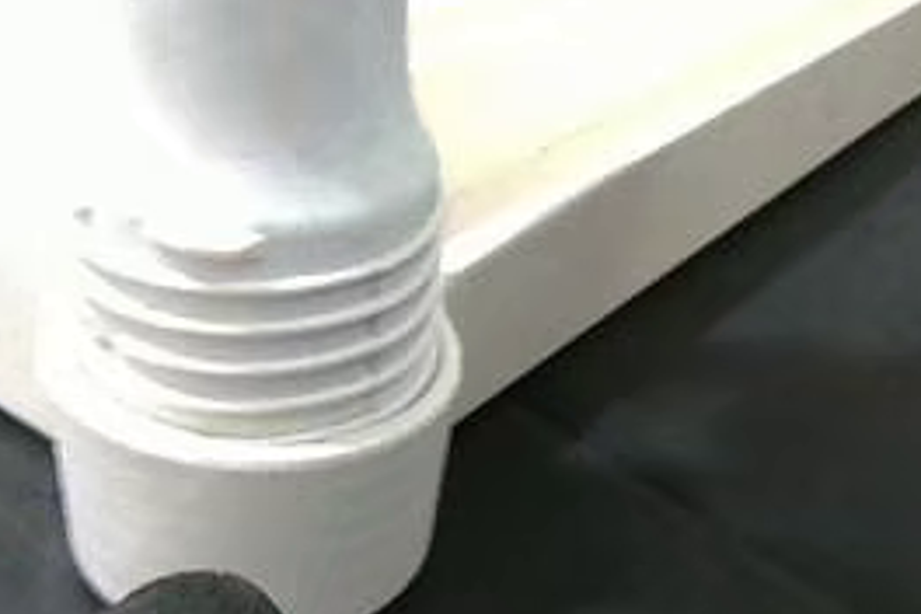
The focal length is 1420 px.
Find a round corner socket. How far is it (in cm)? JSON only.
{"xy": [326, 521], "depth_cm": 19.9}
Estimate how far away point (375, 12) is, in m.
0.17
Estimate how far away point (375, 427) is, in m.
0.20
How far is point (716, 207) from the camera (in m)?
0.32
